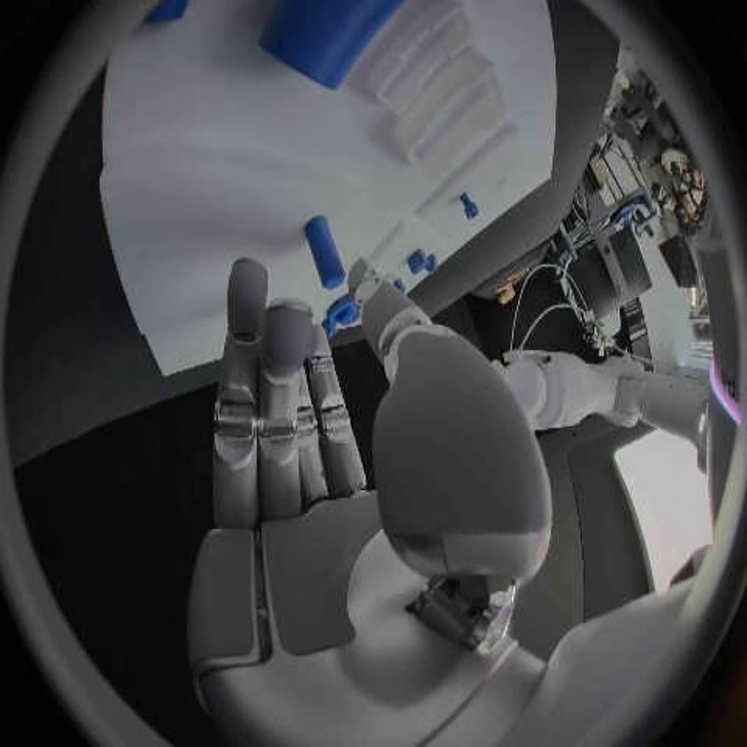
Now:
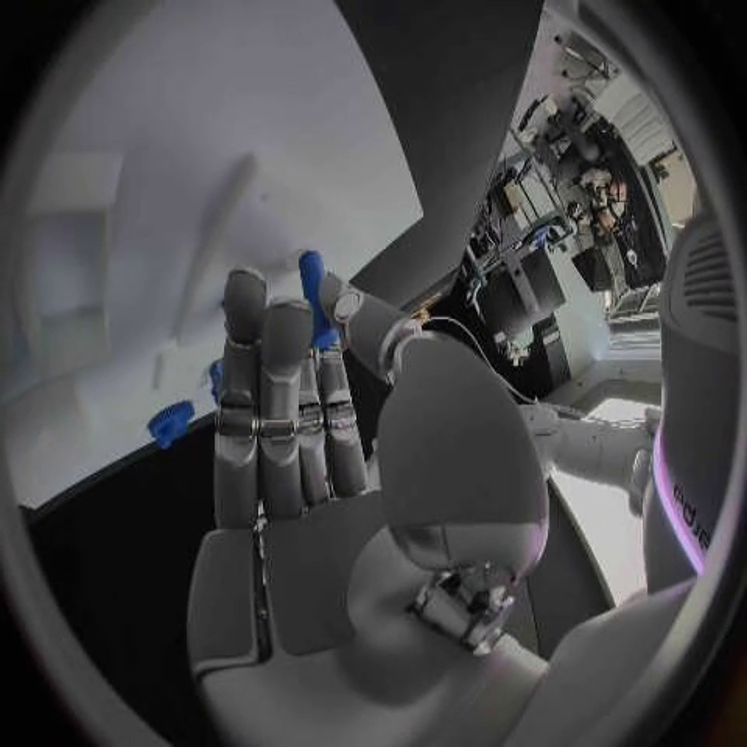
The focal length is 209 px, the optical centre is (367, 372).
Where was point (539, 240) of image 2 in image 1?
[625, 219]
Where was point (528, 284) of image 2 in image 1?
[617, 263]
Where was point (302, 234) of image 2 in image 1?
[504, 172]
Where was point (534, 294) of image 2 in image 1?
[622, 275]
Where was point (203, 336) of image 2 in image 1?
[431, 221]
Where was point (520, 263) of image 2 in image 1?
[609, 241]
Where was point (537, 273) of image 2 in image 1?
[625, 253]
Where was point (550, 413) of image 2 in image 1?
[637, 365]
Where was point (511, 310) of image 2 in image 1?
[600, 288]
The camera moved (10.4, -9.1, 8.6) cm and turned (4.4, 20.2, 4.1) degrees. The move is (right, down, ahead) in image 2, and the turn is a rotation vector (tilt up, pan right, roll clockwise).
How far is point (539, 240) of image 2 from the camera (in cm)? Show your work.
Same point in image 1: (625, 219)
Lens distortion: too large to triangulate
Depth ≈ 87.8 cm
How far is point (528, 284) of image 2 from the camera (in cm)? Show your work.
Same point in image 1: (617, 263)
Lens distortion: too large to triangulate
Depth ≈ 86.1 cm
